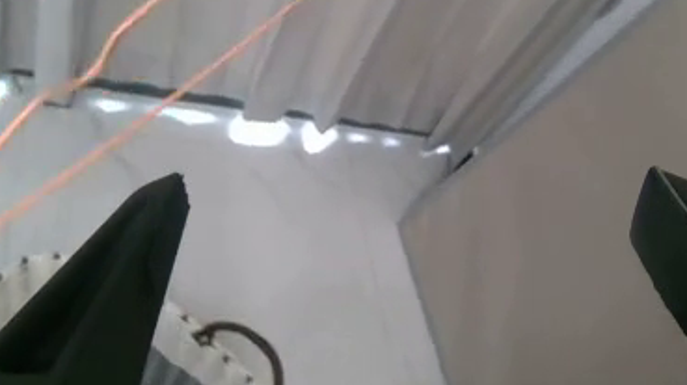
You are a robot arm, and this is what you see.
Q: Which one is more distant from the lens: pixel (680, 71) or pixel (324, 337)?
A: pixel (324, 337)
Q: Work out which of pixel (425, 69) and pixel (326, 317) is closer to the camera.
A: pixel (326, 317)
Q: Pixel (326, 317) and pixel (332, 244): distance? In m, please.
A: around 0.19 m
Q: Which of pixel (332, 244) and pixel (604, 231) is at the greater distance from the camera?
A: pixel (332, 244)
